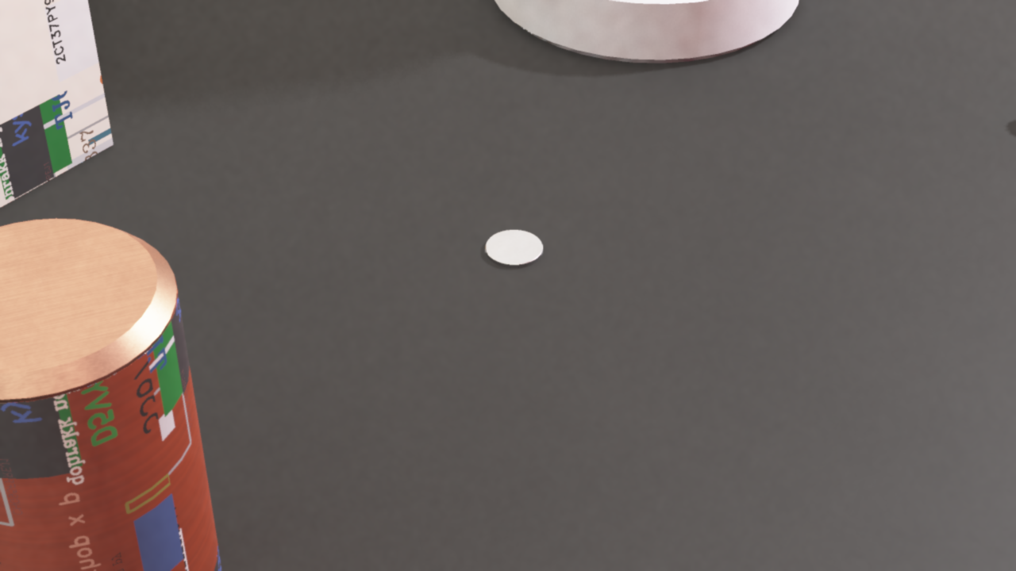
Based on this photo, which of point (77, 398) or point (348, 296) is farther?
point (348, 296)

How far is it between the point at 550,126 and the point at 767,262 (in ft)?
0.393

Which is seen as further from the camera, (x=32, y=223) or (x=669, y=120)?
(x=669, y=120)

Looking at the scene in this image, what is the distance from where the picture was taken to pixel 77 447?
0.363m

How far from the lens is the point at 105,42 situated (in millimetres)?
708

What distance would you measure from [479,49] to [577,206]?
0.125m

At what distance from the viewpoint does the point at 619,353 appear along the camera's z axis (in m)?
0.544

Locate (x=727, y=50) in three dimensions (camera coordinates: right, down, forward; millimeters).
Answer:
(95, -102, 696)

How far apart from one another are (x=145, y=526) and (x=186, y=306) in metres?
0.183

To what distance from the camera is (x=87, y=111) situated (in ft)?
2.049

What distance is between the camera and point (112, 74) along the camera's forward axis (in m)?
0.687

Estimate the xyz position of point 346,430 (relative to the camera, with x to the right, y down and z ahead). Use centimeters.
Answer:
(-5.2, 4.6, 51.4)

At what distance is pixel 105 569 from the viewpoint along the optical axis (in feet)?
1.276

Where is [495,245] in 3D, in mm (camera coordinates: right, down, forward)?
(-5, -15, 589)

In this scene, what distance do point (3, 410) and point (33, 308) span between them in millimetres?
28

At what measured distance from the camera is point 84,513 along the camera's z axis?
37.6cm

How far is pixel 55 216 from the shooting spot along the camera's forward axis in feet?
1.985

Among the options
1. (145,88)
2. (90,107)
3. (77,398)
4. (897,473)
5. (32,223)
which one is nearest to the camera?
(77,398)

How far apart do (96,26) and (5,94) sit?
139 mm

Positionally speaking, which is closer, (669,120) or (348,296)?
(348,296)

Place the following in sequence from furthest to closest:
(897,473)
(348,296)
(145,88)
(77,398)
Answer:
(145,88), (348,296), (897,473), (77,398)

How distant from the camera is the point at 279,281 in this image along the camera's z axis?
575 millimetres

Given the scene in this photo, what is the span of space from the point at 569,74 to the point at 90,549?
365 mm
